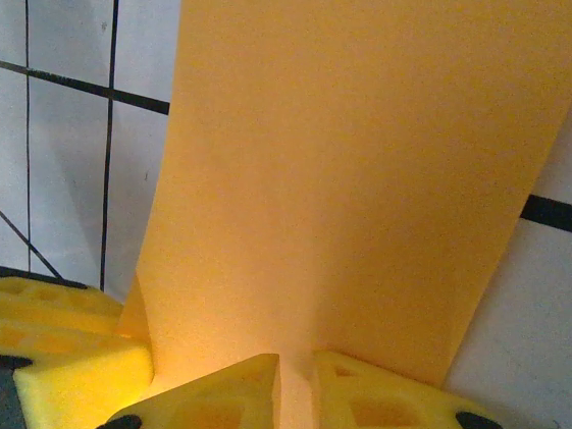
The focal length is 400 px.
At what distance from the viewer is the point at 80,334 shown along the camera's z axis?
122 mm

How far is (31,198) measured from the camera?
0.23 meters

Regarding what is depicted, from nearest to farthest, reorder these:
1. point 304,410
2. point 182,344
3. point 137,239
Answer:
point 304,410, point 182,344, point 137,239

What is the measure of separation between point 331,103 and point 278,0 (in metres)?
0.03

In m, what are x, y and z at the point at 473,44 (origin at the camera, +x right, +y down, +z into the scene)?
(0.031, -0.028, 0.066)

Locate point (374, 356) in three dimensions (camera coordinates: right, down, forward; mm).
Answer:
(19, 30, 83)

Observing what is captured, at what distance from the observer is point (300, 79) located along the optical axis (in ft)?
0.29

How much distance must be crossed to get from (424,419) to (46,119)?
0.712 ft

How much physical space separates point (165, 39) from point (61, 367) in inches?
3.94

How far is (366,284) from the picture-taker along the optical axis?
3.27 inches

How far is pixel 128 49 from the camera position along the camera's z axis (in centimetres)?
14.2

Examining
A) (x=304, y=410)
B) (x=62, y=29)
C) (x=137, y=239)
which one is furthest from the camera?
(x=62, y=29)

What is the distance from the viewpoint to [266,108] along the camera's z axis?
0.10 m

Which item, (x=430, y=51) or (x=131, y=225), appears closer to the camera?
(x=430, y=51)

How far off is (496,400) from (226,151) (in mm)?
81

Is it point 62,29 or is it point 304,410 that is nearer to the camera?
point 304,410

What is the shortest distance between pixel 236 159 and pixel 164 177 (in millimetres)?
34

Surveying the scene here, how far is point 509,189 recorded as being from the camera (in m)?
0.07

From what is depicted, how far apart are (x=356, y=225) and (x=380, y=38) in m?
0.04

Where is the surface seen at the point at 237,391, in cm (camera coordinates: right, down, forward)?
(-0.9, 3.2, 7.1)

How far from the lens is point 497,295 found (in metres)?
0.07

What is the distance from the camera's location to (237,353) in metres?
0.11

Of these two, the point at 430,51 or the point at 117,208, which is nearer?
the point at 430,51
